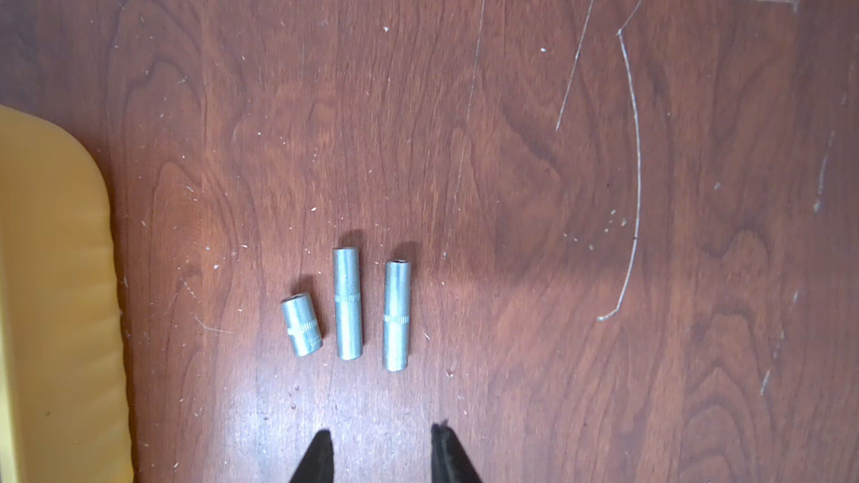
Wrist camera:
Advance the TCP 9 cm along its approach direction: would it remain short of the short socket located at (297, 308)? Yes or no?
No
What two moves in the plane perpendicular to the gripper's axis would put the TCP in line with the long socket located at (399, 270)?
Right: 0.3 cm, then up: 0.8 cm
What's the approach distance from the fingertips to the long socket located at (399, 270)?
7.4 cm
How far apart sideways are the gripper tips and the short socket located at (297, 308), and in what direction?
Left: 4.2 cm
